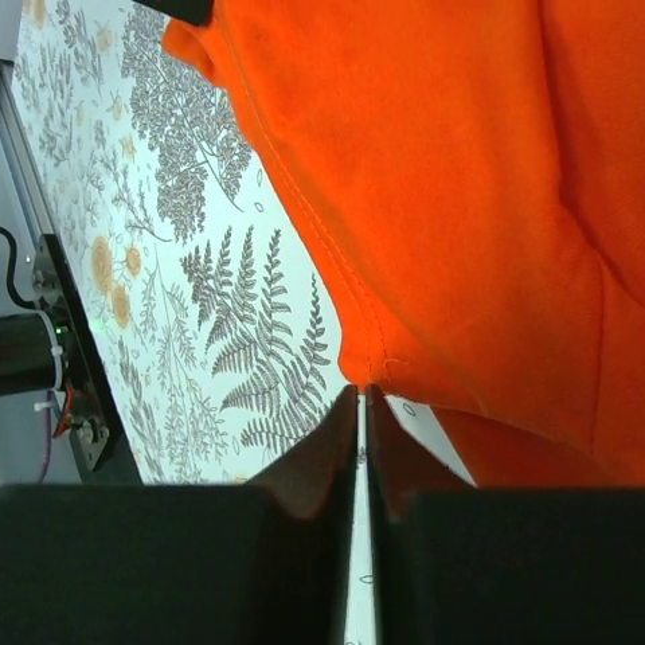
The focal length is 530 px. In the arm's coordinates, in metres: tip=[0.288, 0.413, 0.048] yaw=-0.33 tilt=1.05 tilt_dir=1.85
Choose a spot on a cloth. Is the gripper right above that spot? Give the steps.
Cloth: pixel (536, 195)
Going straight down, the gripper lands at: (421, 383)
Error right in the image ≈ 0.048 m
Error up in the image ≈ 0.051 m
Image right, in the arm's axes = (cos(yaw), sin(yaw)) = (cos(-0.33), sin(-0.33)) = (0.946, -0.324)
Image up, in the arm's axes = (-sin(yaw), cos(yaw)) = (0.324, 0.946)
Move = error right · image right + error up · image up = 0.048 · (0.946, -0.324) + 0.051 · (0.324, 0.946) = (0.062, 0.033) m
Target = tip + move = (0.288, 0.413) + (0.062, 0.033) = (0.350, 0.446) m
Distance to move = √(0.062² + 0.033²) = 0.070 m
Lined up (within 0.02 m)? 0.070 ≥ 0.02, so no
